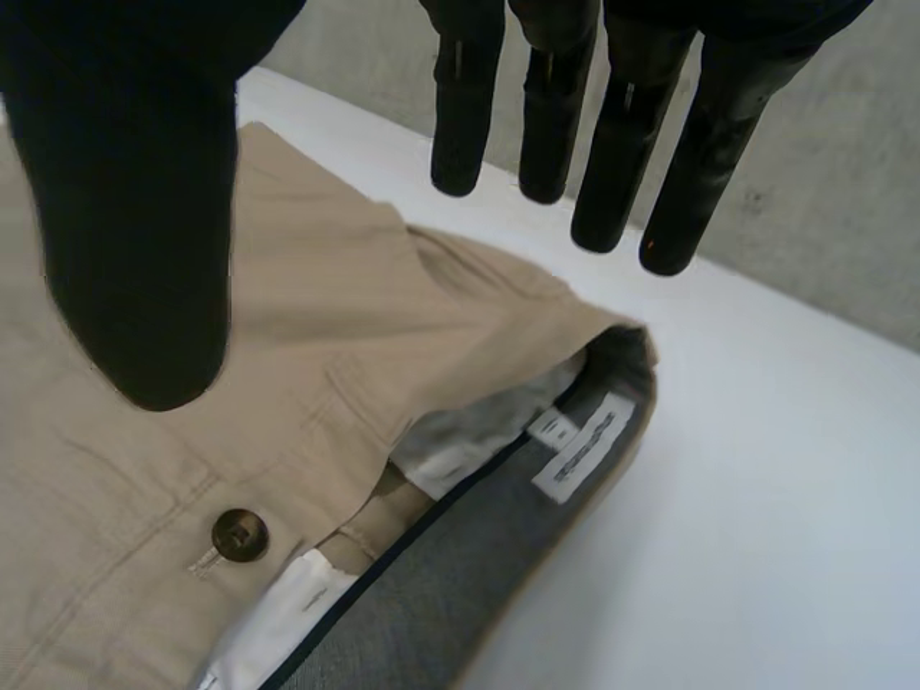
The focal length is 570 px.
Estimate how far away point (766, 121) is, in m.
0.541
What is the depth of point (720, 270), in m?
0.589
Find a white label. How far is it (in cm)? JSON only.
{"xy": [580, 459], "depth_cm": 26.2}
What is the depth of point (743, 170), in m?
0.565
